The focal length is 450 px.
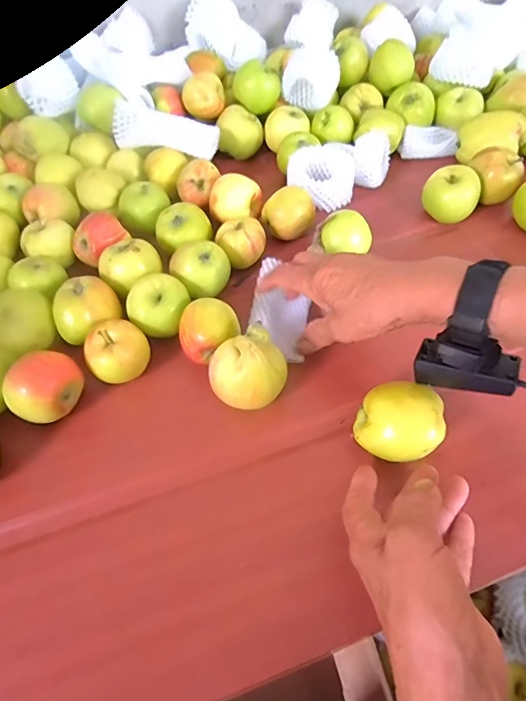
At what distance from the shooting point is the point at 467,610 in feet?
0.725

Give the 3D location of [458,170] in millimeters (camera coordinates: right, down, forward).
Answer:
(220, -202, 509)

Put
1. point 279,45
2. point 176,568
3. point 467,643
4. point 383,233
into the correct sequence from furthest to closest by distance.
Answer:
1. point 279,45
2. point 383,233
3. point 176,568
4. point 467,643

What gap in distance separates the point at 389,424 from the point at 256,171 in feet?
1.494

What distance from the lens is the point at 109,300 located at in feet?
1.441

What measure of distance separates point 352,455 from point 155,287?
0.772ft

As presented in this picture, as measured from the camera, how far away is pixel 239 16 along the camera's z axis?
2.171 ft

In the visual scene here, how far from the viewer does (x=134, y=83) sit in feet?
1.912

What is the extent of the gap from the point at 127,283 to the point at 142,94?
29.1 cm

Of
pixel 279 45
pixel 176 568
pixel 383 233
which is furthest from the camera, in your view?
pixel 279 45

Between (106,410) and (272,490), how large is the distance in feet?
0.569

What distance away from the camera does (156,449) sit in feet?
1.345

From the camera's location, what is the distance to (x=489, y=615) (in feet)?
1.540

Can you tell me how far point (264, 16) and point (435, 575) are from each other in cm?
77.5

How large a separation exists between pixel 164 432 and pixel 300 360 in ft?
0.470

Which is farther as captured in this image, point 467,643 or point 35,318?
point 35,318

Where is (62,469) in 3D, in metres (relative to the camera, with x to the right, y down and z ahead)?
(-0.174, 0.103, 0.394)

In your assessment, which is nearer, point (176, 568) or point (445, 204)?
point (176, 568)

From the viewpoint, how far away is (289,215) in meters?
0.503

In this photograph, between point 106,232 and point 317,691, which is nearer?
point 106,232

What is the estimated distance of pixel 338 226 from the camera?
476 millimetres

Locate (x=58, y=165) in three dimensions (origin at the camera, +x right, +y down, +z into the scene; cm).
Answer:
(-25.7, -23.2, 56.8)

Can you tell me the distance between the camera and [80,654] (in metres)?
0.311
